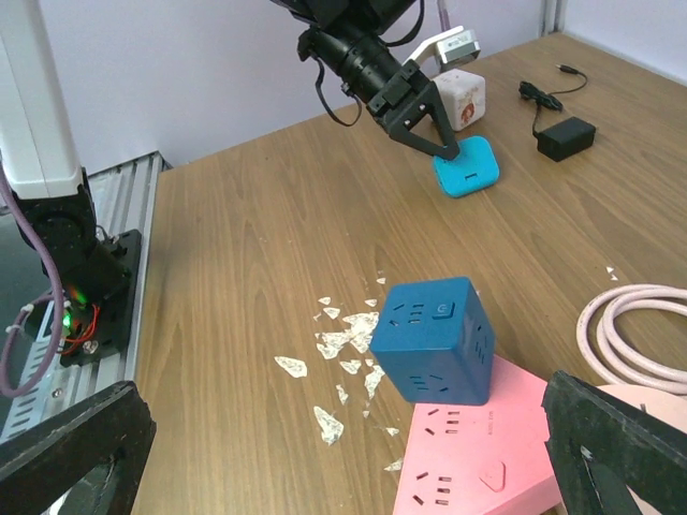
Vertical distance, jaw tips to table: 224 millimeters
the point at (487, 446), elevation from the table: 51 millimeters
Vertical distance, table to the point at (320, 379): 0 millimeters
